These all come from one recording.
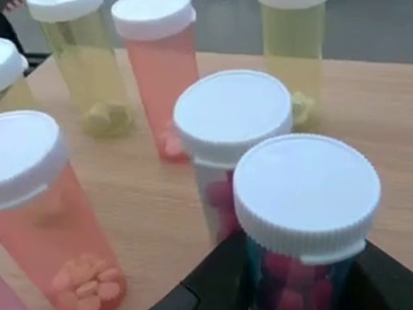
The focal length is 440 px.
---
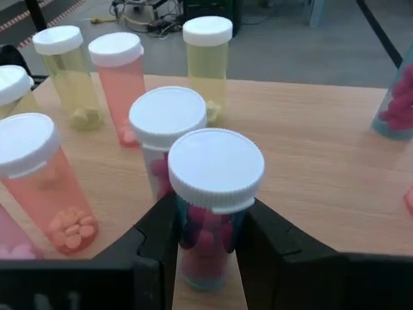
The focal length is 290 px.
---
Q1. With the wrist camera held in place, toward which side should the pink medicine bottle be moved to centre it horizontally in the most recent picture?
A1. right

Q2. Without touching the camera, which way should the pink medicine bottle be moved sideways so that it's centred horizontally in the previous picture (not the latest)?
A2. right

